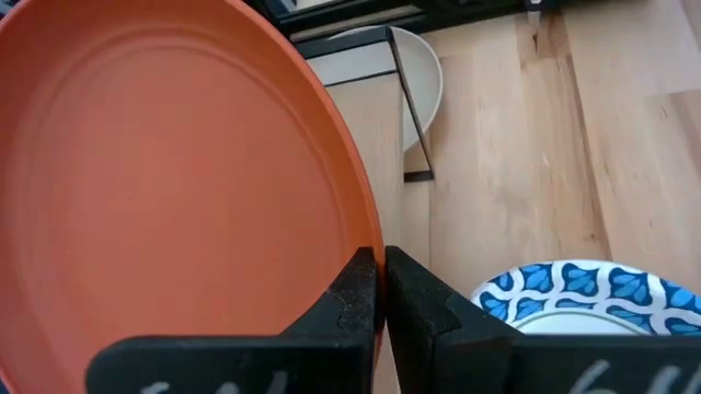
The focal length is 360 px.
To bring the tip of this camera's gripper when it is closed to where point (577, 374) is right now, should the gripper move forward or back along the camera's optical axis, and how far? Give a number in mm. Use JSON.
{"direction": "back", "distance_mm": 74}

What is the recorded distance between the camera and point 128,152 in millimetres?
150

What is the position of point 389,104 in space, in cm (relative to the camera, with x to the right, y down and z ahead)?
(2.5, -5.8, 21.7)

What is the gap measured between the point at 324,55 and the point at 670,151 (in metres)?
0.285

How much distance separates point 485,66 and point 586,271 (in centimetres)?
23.5

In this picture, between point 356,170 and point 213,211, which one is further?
point 213,211

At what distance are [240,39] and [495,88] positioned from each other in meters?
0.311

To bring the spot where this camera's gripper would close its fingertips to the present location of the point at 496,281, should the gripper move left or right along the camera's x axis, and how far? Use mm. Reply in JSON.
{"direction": "right", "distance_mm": 96}

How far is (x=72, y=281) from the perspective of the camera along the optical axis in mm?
163

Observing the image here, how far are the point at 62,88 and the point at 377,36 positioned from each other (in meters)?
0.150

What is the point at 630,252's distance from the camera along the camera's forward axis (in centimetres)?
26.6

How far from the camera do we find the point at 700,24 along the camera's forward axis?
1.019ft

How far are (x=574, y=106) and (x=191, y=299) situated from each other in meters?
0.349

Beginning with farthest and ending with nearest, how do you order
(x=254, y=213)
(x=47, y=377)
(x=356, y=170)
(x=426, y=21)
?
(x=426, y=21) → (x=47, y=377) → (x=254, y=213) → (x=356, y=170)

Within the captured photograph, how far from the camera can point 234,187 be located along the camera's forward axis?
135 millimetres

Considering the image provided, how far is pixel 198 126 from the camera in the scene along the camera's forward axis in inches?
5.37

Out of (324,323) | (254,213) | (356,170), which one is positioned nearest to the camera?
(324,323)

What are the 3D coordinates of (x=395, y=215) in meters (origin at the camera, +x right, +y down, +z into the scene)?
(0.025, 0.008, 0.187)

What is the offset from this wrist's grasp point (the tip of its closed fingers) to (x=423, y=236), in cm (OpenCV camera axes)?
(5.9, 1.7, 21.9)

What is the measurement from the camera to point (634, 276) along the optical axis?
22.4 centimetres

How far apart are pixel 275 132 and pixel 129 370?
97 millimetres

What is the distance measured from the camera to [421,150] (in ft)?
1.184

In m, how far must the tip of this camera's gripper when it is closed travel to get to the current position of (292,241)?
0.036

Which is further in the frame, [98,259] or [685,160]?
[685,160]

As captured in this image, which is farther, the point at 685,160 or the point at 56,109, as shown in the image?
the point at 685,160

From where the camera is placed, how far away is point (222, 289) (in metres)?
0.143

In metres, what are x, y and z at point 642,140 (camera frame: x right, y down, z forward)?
(0.244, -0.049, 0.292)
